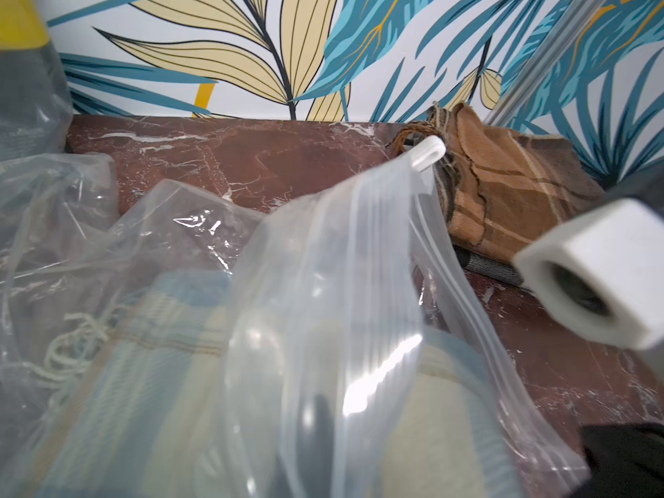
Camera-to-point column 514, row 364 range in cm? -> Roughly 32.1 centimeters from the viewpoint.
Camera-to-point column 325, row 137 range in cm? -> Roughly 45.3 centimeters from the viewpoint.
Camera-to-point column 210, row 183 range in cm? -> Roughly 32.3 centimeters from the viewpoint.
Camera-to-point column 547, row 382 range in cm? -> Roughly 32.2 centimeters from the viewpoint.
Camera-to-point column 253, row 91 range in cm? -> Roughly 42.1 centimeters from the viewpoint.
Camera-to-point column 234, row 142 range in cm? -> Roughly 37.6 centimeters from the viewpoint.
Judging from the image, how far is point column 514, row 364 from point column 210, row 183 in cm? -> Estimated: 39.3 centimeters.
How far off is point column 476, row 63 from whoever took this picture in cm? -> I'd say 58.2 centimeters.
